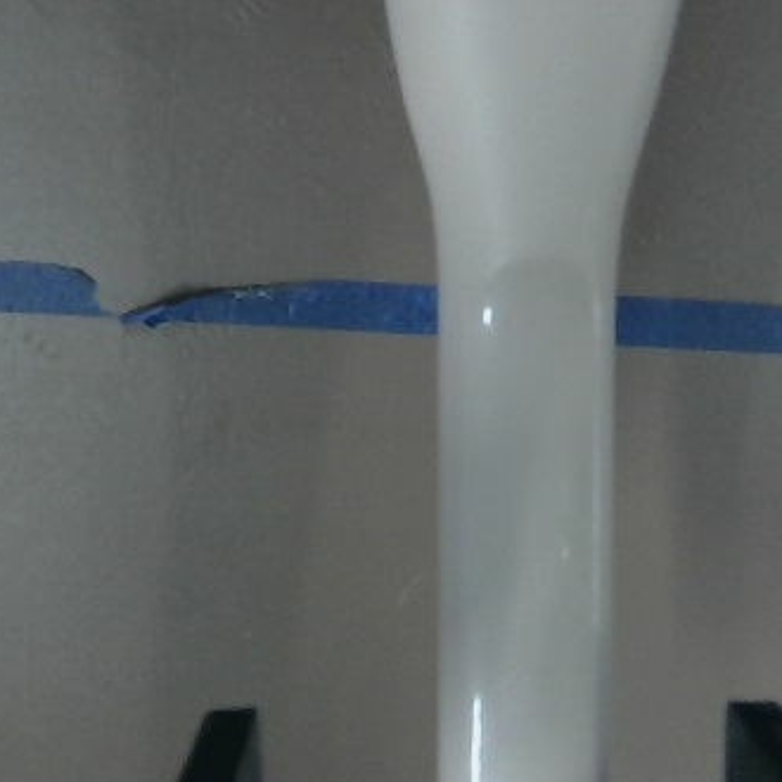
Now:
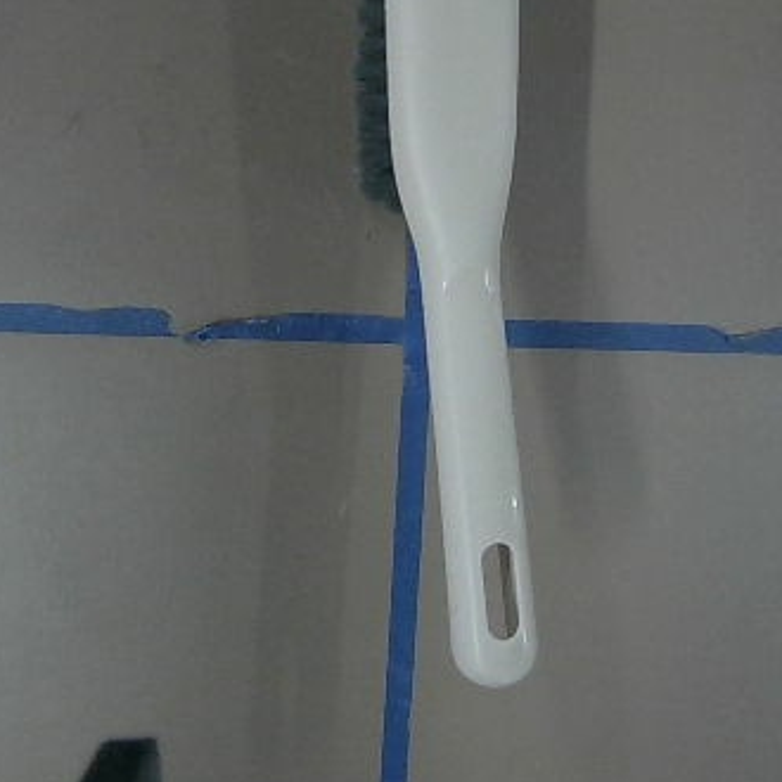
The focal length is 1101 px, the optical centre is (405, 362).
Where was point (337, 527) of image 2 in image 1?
[390, 627]
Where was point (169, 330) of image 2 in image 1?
[93, 304]
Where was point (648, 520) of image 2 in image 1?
out of view
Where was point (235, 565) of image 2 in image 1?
[222, 674]
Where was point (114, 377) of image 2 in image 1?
[3, 383]
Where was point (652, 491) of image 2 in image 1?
out of view
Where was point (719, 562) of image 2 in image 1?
out of view
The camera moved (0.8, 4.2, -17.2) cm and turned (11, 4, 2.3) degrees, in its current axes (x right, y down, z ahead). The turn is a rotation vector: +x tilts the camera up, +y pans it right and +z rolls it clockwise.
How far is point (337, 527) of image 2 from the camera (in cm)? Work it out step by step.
Same point in image 1: (390, 627)
Lens distortion: small
Without the rotation = (390, 627) rotated by (-11, -4, -2.3) degrees = (325, 868)
Parallax in y = 868 - 527 = 341 px
Pixels from centre = 868 - 362 = 506 px
Depth = (focal length · move down - pixels from centre · move ahead) / parallax = (1101 · 4.2 - 506 · (-17.2)) / 341 = (4624.2 - (-8703.2)) / 341 = 13327.4 / 341 = 39.1 cm
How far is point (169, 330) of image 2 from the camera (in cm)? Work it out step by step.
Same point in image 1: (93, 304)
Lens distortion: small
Without the rotation = (93, 304) rotated by (-11, -4, -2.3) degrees = (7, 532)
Parallax in y = 532 - 330 = 202 px
Pixels from centre = 532 - 362 = 170 px
Depth = (focal length · move down - pixels from centre · move ahead) / parallax = (1101 · 4.2 - 170 · (-17.2)) / 202 = (4624.2 - (-2924)) / 202 = 7548.2 / 202 = 37.4 cm
